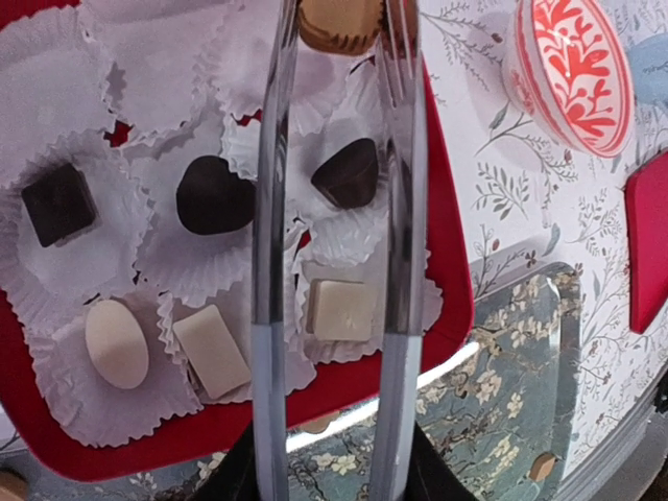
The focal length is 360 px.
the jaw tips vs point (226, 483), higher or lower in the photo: higher
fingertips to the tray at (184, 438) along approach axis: 1.0 centimetres
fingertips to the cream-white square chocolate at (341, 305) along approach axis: 6.9 centimetres
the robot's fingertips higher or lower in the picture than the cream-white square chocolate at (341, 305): lower
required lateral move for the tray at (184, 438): left
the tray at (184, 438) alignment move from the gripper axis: 5.7 centimetres to the left and 3.0 centimetres down
